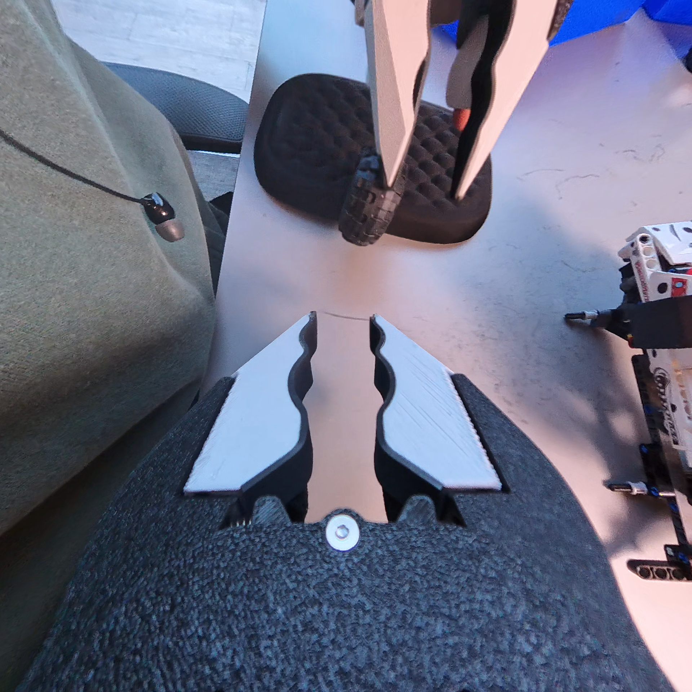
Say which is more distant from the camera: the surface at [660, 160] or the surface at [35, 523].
surface at [660, 160]
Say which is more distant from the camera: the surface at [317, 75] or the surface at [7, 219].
surface at [317, 75]
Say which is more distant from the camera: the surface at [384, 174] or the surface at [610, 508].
surface at [610, 508]
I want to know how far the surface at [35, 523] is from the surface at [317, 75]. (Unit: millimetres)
314
